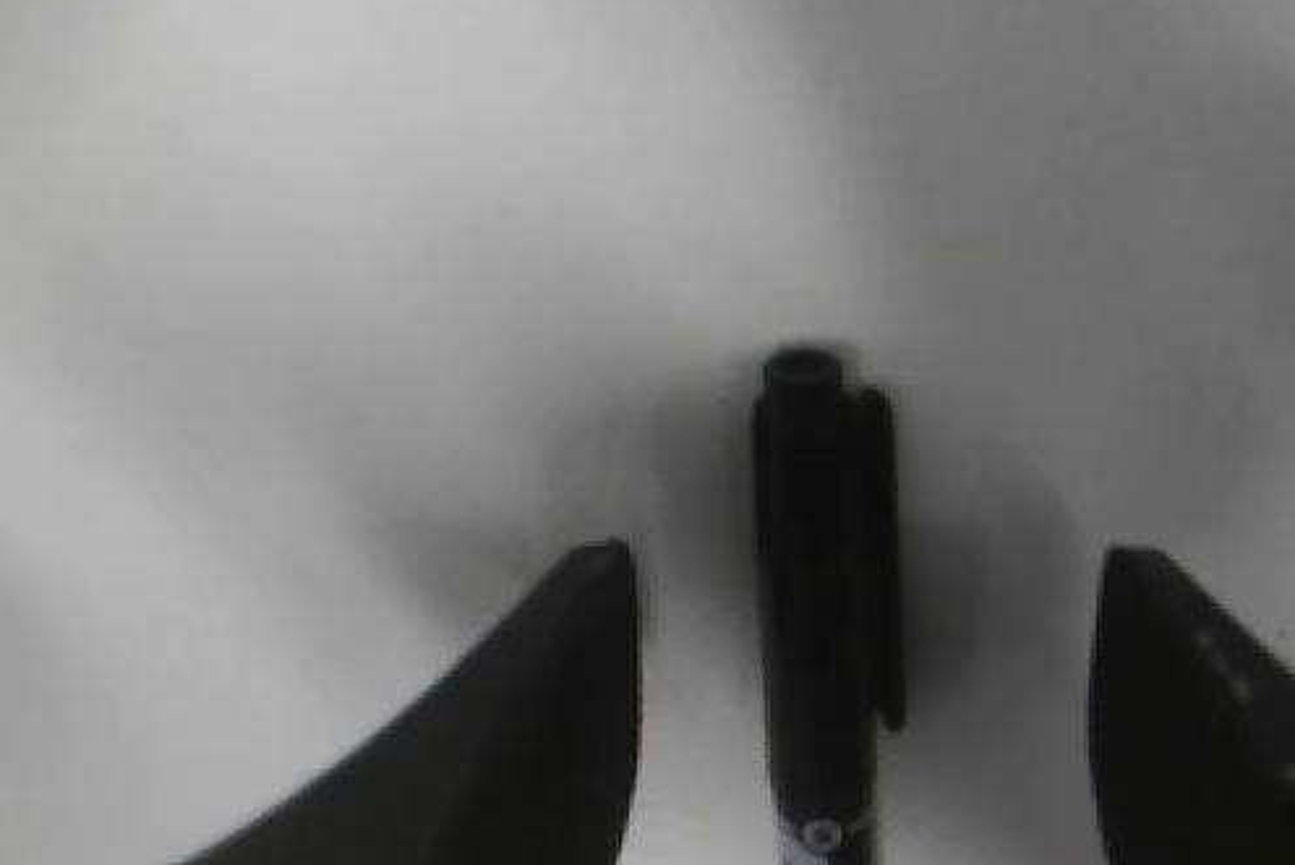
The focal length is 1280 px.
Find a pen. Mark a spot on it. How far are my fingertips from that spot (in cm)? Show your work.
Where the fingertips would meet: pixel (860, 638), depth ≈ 12.0 cm
Pen: pixel (826, 508), depth ≈ 11.9 cm
Forward = object depth - fingertip depth = 11.9 - 12.0 = -0.1 cm
Right of the fingertips ≈ -0.3 cm
Down from the fingertips ≈ -1.2 cm
Total distance = √(forward² + right² + down²) = √((-0.1)² + (-0.3)² + (-1.2)²) = 1.2 cm
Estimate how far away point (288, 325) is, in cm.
12.0
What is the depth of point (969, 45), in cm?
11.1
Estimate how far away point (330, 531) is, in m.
0.129
